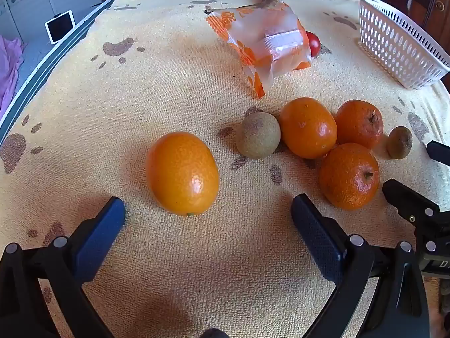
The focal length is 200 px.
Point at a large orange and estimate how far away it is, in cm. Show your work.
Pixel: (181, 168)
Edges: (175, 132), (189, 214)
Size in pixels = √((189 - 175)² + (214 - 132)²) = 83 px
Actual size ≈ 4.1 cm
Depth = focal length · actual size / size in pixels = 200 · 4.1 / 83 = 9.9 cm
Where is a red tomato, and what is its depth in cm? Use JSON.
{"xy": [313, 41], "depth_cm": 17.4}
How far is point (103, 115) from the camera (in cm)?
15.4
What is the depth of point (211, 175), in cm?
9.7
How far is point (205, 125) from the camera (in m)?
0.14
